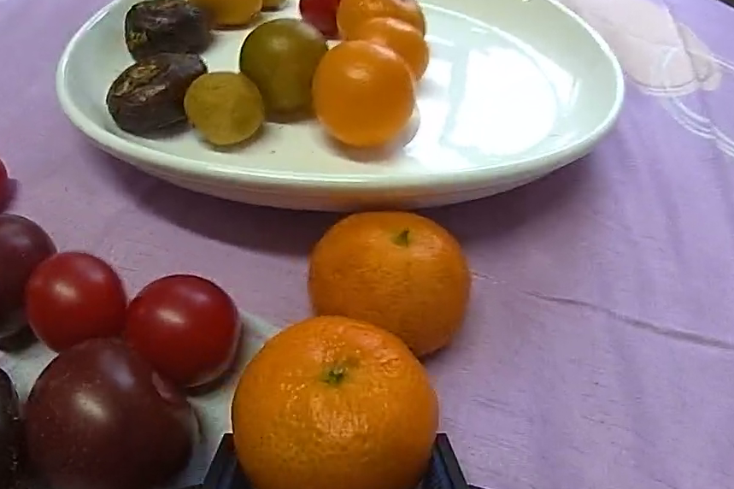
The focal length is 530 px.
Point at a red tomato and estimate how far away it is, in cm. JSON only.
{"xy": [179, 321], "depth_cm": 12.4}
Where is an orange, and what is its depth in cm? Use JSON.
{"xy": [336, 409], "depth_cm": 9.9}
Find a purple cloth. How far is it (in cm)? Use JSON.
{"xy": [716, 355], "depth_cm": 14.9}
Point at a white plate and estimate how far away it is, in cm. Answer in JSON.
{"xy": [521, 85], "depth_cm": 22.4}
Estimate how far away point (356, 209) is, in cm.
15.0
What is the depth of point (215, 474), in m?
0.100
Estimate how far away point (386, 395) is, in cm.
10.2
